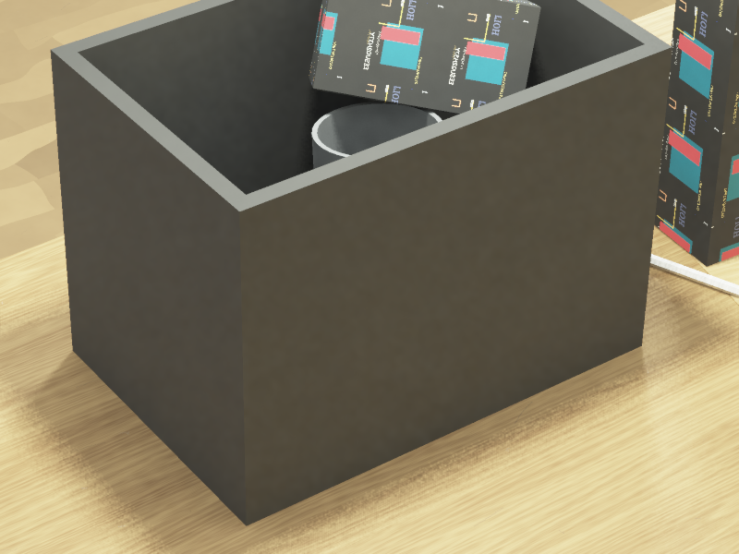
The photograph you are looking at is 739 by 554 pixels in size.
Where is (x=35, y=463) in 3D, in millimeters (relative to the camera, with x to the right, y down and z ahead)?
(-198, 111, 1427)

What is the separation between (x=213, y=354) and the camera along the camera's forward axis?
4.402 ft

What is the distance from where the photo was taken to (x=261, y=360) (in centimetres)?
132.2

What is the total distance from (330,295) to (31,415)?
0.239 metres

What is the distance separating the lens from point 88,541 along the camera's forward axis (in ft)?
4.502

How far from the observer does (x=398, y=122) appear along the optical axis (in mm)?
1439

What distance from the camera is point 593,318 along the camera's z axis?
1.483 metres

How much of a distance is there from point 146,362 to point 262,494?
0.112 meters

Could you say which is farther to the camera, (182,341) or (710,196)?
(710,196)

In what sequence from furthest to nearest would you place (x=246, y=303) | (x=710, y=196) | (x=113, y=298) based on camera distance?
(x=710, y=196) → (x=113, y=298) → (x=246, y=303)

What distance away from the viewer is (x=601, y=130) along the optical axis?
1398mm

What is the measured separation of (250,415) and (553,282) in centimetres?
21.7

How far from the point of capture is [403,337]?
138.4 centimetres

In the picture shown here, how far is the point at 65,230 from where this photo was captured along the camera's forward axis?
1.459 meters

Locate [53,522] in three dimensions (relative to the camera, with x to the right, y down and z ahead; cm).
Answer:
(-18.2, 14.1, 138.5)

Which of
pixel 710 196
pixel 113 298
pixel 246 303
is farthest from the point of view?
pixel 710 196

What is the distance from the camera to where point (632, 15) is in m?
3.218

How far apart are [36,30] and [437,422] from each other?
183.5cm

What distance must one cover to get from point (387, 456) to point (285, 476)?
75mm

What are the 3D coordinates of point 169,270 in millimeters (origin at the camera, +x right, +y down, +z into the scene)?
(-113, -4, 1353)

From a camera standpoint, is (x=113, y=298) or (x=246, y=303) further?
(x=113, y=298)

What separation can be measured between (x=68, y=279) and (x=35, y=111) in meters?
1.554
